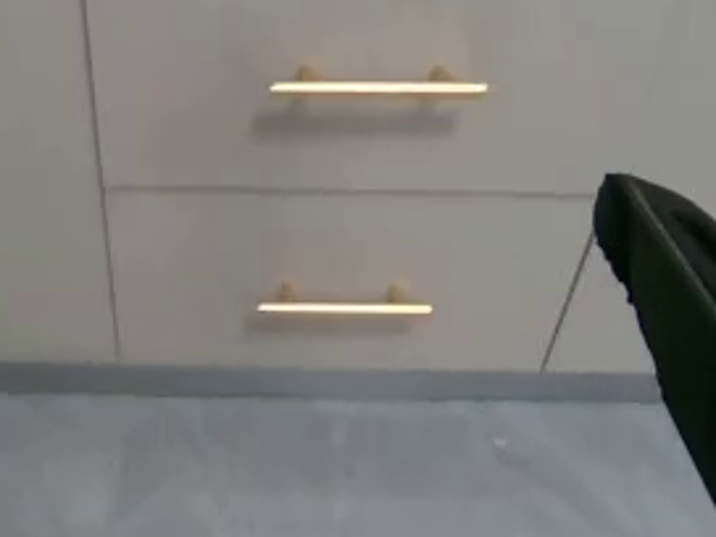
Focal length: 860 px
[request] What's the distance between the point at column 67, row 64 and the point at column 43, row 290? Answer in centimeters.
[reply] About 23.5 centimetres
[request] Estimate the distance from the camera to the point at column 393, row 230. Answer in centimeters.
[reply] About 72.4 centimetres
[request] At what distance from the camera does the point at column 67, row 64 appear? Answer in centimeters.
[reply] About 57.2 centimetres
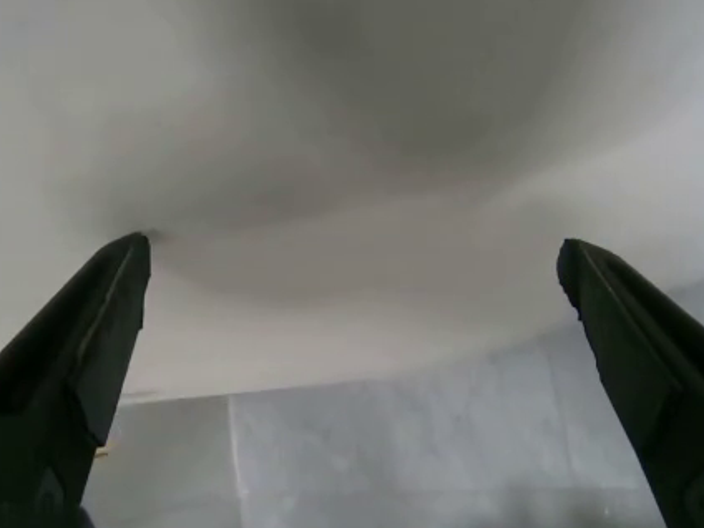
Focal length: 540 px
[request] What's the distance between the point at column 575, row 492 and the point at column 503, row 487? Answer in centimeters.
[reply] About 8.6 centimetres
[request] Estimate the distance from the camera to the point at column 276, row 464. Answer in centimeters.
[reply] About 93.0 centimetres
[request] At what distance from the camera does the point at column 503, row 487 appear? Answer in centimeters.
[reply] About 71.1 centimetres
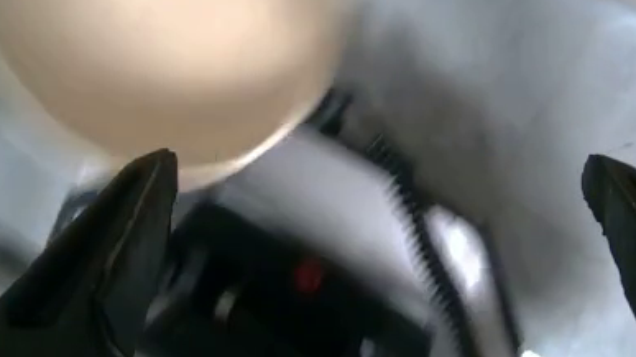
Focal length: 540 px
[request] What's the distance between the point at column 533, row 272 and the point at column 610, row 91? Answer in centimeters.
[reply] About 24.5 centimetres
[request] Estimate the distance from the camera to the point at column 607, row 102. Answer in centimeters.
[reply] About 63.3 centimetres
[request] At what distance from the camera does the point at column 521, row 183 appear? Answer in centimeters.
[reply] About 67.9 centimetres
